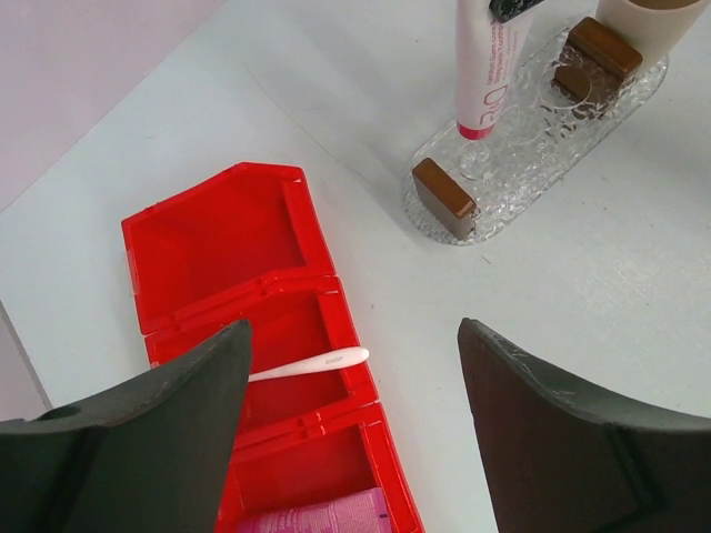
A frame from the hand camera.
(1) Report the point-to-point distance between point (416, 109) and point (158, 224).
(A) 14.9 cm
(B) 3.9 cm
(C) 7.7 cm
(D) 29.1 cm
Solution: D
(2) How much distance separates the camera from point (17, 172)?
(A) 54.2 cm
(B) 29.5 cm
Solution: A
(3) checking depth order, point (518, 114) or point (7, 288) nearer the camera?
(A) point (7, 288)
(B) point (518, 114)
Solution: B
